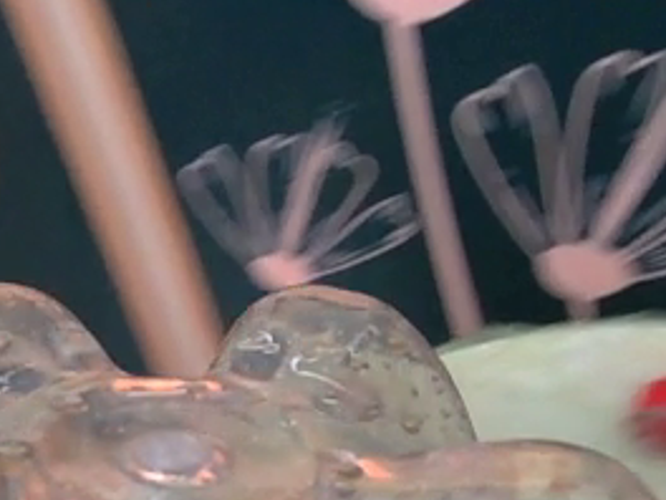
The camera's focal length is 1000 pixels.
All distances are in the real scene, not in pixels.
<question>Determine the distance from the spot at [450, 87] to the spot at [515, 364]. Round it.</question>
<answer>about 15 cm</answer>
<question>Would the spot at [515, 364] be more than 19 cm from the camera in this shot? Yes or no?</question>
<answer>yes</answer>
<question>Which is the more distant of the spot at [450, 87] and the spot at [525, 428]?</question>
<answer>the spot at [450, 87]</answer>
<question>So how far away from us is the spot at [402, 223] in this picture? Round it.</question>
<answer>about 52 cm</answer>
